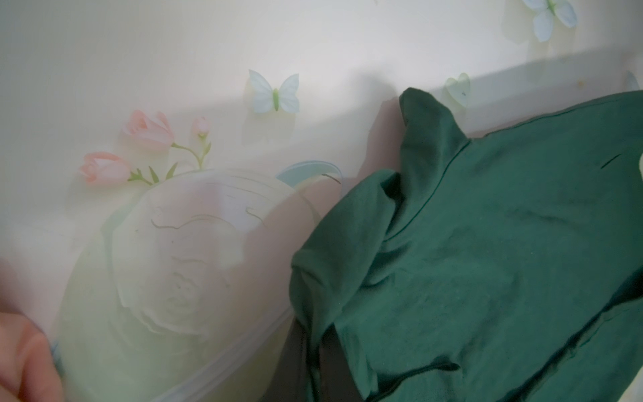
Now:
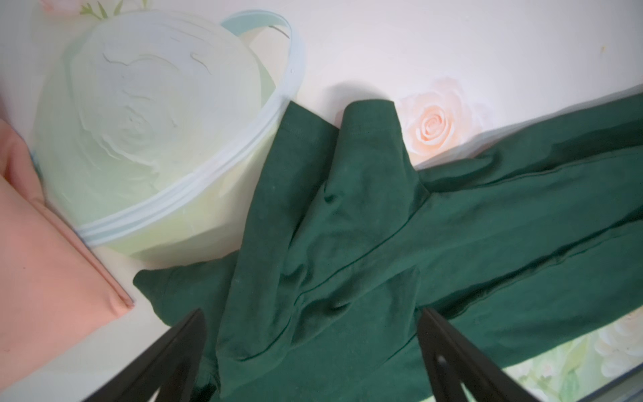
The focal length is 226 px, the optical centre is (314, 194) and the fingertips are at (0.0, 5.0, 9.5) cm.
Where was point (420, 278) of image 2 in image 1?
[466, 397]
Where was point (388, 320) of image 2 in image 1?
out of view
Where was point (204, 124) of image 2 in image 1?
[258, 279]
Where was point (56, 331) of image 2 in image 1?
out of view
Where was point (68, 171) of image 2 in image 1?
[97, 359]
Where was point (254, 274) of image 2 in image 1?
out of view
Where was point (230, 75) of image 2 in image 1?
[285, 225]
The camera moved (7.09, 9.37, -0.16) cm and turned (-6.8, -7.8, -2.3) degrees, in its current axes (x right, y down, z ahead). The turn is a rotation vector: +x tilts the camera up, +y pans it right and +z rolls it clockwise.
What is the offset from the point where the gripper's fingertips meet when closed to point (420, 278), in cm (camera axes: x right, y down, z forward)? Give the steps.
Match in image 1: (466, 397)
Lens distortion: small
Corrected for the turn = (466, 397) rotated by (6.8, 7.8, 2.3) degrees = (489, 376)
Disparity in y = 376 - 278 = 98 px
Pixels from centre = 376 - 194 = 182 px
Depth = (focal length · move down - pixels from centre · move ahead) / disparity = (226 · 9.37 - 182 · (-0.16)) / 98 = (2117.62 - (-29.12)) / 98 = 2146.74 / 98 = 21.9 cm
Right of the camera ≈ 10.3 cm
Down from the camera ≈ 7.6 cm
Offset = (right, down, depth) - fingertips = (10.3, 7.6, 21.9) - (0.0, 5.0, 9.5) = (10.3, 2.6, 12.4) cm
Is that point where the fingertips would close? no
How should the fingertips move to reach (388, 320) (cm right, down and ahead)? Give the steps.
Match in image 1: out of view, so can't triangulate
Estimated depth ≈ 22.4 cm
Right of the camera ≈ 7.4 cm
Down from the camera ≈ 11.8 cm
Offset = (right, down, depth) - fingertips = (7.4, 11.8, 22.4) - (0.0, 5.0, 9.5) = (7.4, 6.8, 12.9) cm
Is that point where the fingertips would close? no
